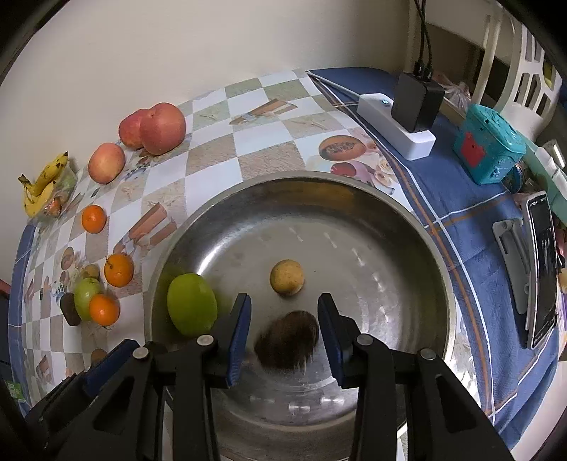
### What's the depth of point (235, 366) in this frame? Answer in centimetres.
7

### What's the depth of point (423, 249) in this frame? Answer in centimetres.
14

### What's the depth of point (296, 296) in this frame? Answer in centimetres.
17

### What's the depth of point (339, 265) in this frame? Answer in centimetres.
18

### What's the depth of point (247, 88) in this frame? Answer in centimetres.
32

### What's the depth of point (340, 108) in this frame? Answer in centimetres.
27

